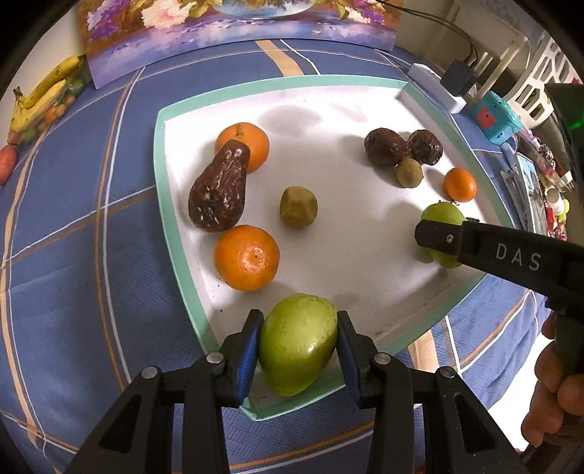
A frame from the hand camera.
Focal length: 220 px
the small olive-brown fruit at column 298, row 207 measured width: 23 millimeters
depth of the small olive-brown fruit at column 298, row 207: 127 millimeters
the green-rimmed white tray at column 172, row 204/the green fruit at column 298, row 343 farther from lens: The green-rimmed white tray
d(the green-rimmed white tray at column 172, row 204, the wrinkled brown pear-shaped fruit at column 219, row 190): 36 millimeters
